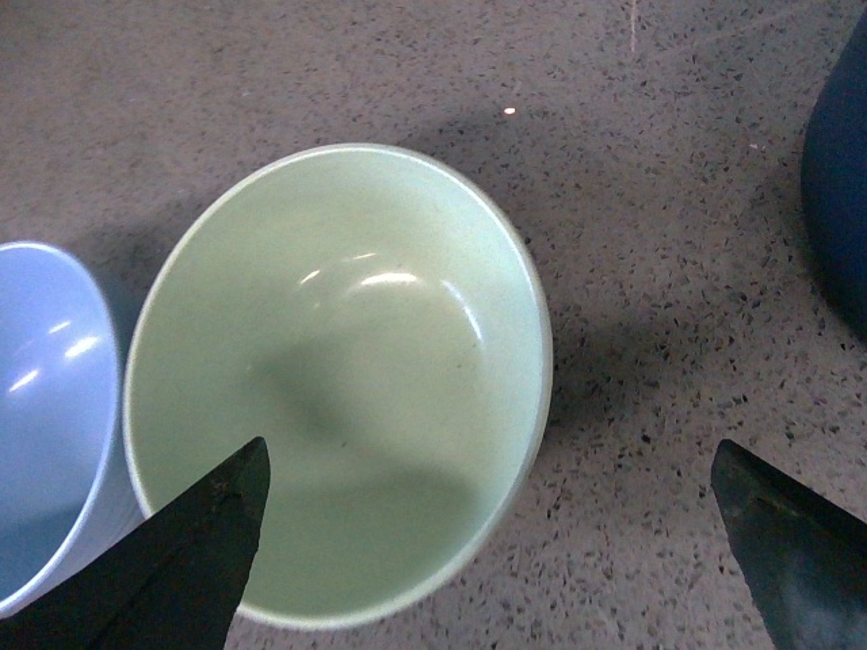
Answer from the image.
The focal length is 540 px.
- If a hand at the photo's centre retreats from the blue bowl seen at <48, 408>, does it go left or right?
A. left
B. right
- B.
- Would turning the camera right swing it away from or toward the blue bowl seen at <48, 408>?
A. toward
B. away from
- B.
